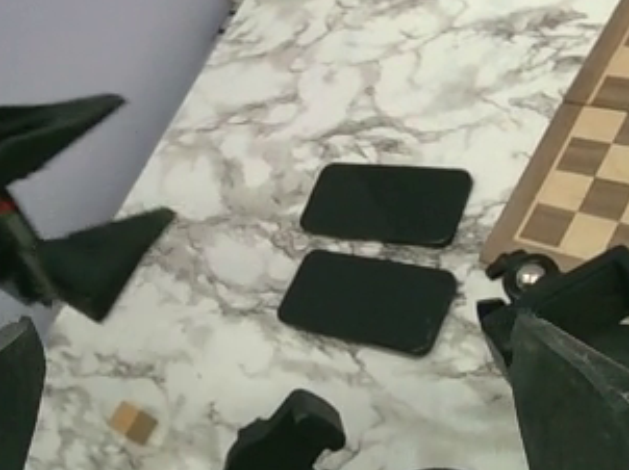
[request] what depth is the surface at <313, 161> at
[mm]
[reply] 766
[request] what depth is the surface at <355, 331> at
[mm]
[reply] 630
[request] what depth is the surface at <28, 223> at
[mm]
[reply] 424
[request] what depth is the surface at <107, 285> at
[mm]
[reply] 471
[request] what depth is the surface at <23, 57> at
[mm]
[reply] 827
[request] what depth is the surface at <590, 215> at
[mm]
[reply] 559
